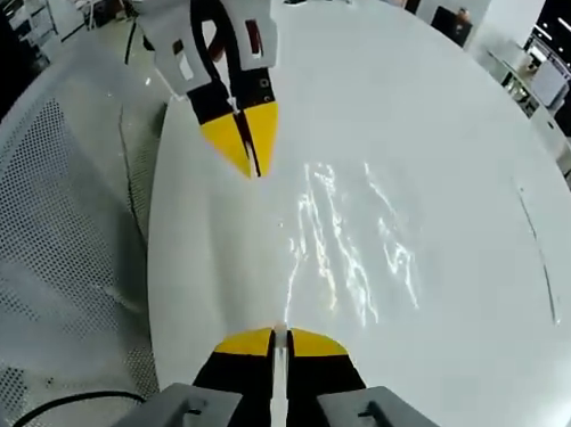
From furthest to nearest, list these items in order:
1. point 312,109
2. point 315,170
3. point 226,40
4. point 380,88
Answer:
point 380,88
point 312,109
point 315,170
point 226,40

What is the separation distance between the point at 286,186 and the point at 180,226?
10.8cm

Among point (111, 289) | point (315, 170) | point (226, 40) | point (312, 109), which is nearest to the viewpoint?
point (226, 40)

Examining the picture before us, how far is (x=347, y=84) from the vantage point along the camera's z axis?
338 millimetres

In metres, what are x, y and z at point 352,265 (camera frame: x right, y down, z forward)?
(0.060, 0.047, 0.204)

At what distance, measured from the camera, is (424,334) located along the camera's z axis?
0.586ft

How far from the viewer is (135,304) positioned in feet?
0.583

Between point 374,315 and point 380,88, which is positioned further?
point 380,88

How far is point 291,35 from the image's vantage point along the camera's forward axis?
420mm

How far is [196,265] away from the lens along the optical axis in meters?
0.189

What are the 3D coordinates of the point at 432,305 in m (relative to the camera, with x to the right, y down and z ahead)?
(0.145, 0.091, 0.192)

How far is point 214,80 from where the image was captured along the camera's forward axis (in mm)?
121

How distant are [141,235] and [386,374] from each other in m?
0.265

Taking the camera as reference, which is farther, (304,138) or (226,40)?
(304,138)

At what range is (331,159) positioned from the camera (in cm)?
25.7

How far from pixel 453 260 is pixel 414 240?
5.9 centimetres

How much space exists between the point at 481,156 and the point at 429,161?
16.1 centimetres

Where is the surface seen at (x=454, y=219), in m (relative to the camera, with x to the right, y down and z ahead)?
(0.207, 0.007, 0.242)

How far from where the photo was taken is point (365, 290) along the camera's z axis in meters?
0.195

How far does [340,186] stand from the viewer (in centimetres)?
24.2

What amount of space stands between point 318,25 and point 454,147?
18.12 inches

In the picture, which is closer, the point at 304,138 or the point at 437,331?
the point at 437,331

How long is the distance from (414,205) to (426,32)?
3.559 ft
